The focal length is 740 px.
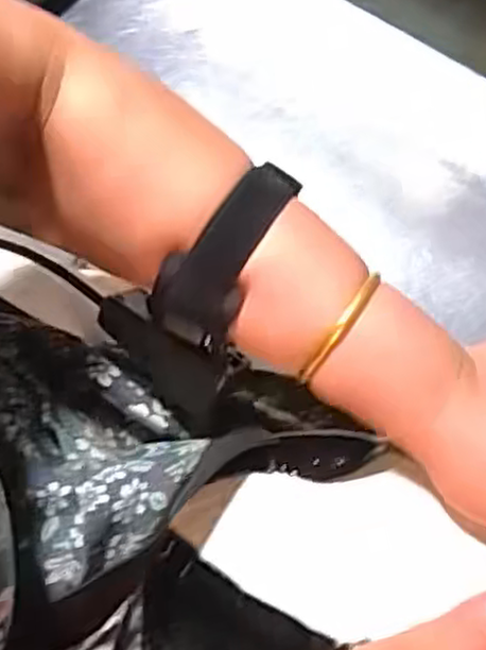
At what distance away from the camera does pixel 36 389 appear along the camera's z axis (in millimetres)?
356

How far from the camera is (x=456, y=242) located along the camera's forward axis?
20.65 inches

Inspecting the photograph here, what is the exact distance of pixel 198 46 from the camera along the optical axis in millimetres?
566

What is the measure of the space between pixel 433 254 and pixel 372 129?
0.342 feet

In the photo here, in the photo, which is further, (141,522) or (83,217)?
(141,522)

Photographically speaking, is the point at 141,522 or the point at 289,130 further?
the point at 289,130

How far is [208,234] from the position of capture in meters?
0.30

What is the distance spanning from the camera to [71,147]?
11.34 inches

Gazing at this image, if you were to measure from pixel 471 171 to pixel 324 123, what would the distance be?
0.12m

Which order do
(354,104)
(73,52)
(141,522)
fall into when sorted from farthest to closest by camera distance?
1. (354,104)
2. (141,522)
3. (73,52)

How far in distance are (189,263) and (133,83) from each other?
0.260 feet

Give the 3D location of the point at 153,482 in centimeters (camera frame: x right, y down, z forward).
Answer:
(-3.6, 6.4, 33.8)

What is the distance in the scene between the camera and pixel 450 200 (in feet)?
1.73

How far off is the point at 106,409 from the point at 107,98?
0.553ft

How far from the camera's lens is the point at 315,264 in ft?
0.99

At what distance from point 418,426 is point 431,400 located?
1.1 centimetres

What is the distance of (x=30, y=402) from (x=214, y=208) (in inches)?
4.88

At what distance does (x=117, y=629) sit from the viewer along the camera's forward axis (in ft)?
1.10

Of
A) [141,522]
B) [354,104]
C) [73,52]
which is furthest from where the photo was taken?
[354,104]

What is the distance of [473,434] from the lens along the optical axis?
0.959ft

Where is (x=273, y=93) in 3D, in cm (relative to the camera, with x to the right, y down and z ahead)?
(2.3, -17.8, 55.1)

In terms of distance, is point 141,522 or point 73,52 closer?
point 73,52

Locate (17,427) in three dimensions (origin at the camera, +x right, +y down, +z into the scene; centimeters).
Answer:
(-9.4, 4.0, 34.0)
